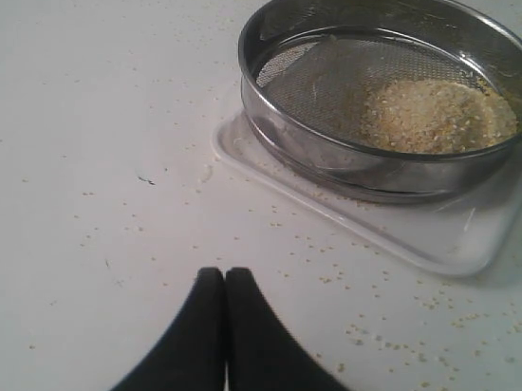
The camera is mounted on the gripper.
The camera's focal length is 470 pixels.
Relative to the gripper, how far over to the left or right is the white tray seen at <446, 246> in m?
0.133 m right.
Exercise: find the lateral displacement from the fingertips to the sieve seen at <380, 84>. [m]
0.129 m right.
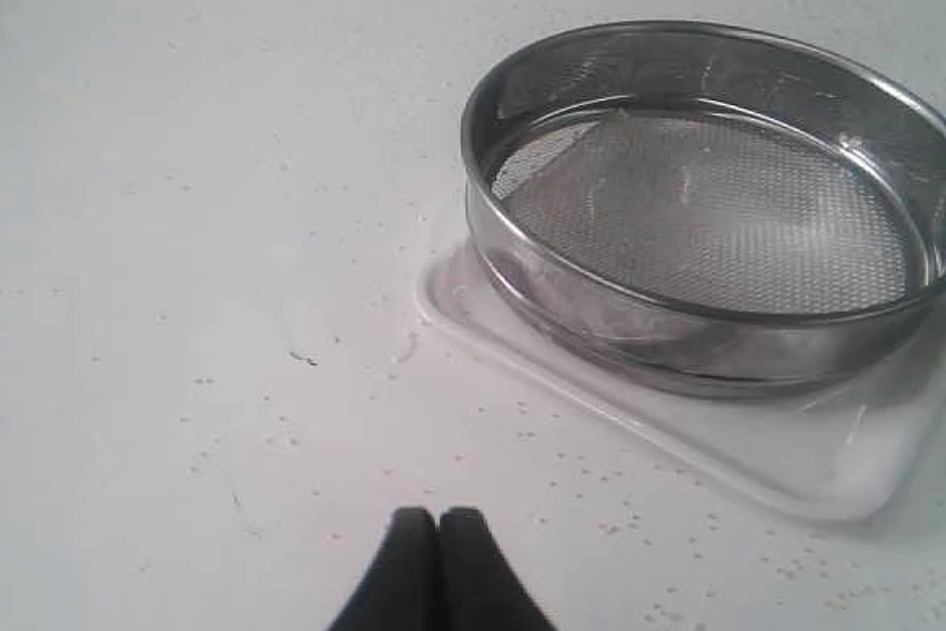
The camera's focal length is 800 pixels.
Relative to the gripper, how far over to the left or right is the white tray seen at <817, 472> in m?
0.133 m right.
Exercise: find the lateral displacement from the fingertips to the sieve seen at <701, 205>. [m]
0.127 m right.
